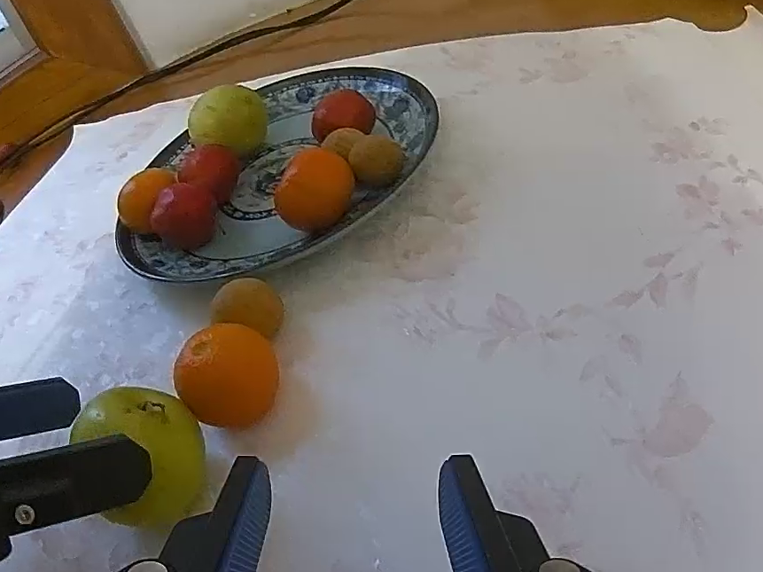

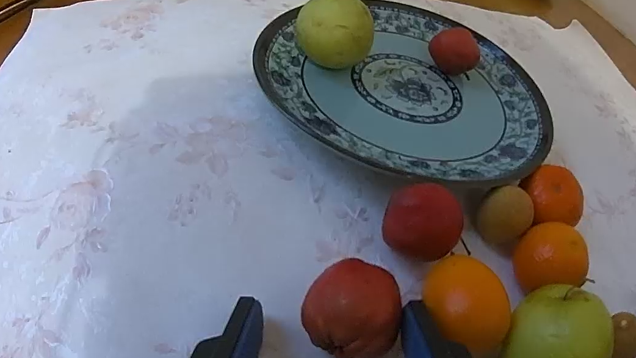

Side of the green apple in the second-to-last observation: left.
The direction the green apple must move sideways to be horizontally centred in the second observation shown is left.
